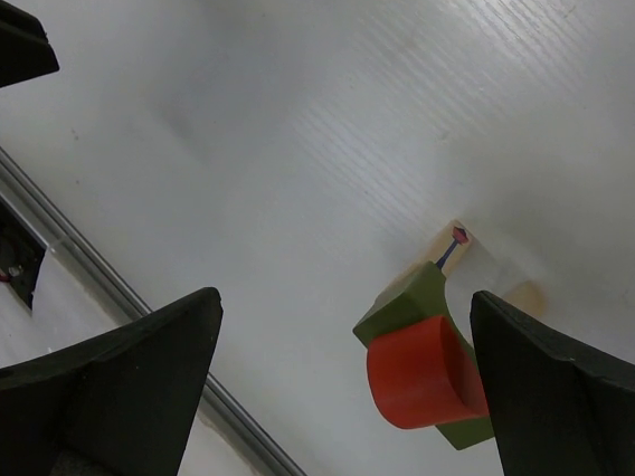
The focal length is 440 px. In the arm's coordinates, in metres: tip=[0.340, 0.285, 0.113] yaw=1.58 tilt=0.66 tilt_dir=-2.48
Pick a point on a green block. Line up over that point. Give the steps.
Green block: at (414, 300)
Spot straight below the gripper: (429, 219)
Offset right in the picture ≈ 0.022 m (as if seen from straight overhead; perspective puts the point's pixel left of the landing spot)
Offset up in the picture ≈ 0.000 m
Picture right, in the arm's axes = (cos(yaw), sin(yaw)) = (cos(1.58), sin(1.58)) = (-0.009, 1.000)
Picture up, in the arm's axes = (-sin(yaw), cos(yaw)) = (-1.000, -0.009)
Move = offset right × picture right + offset up × picture up = 0.022 × (-0.009, 1.000) + 0.000 × (-1.000, -0.009) = (0.000, 0.022) m
Target = tip + move = (0.340, 0.285) + (0.000, 0.022) = (0.340, 0.307) m
Length of the move = √(0.000² + 0.022²) = 0.022 m
Lined up to begin with (within 0.02 m)? 0.022 ≥ 0.02, so no
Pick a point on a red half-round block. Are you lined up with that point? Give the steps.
Red half-round block: at (424, 381)
Spot straight below the gripper: (429, 219)
Offset right in the picture ≈ 0.032 m
Offset up in the picture ≈ -0.018 m
Picture right, in the arm's axes = (cos(yaw), sin(yaw)) = (cos(1.58), sin(1.58)) = (-0.009, 1.000)
Picture up, in the arm's axes = (-sin(yaw), cos(yaw)) = (-1.000, -0.009)
Move = offset right × picture right + offset up × picture up = 0.032 × (-0.009, 1.000) + (-0.018) × (-1.000, -0.009) = (0.018, 0.032) m
Target = tip + move = (0.340, 0.285) + (0.018, 0.032) = (0.358, 0.317) m
Length of the move = √(0.018² + 0.032²) = 0.037 m
Lined up (within 0.02 m)? 0.037 ≥ 0.02, so no
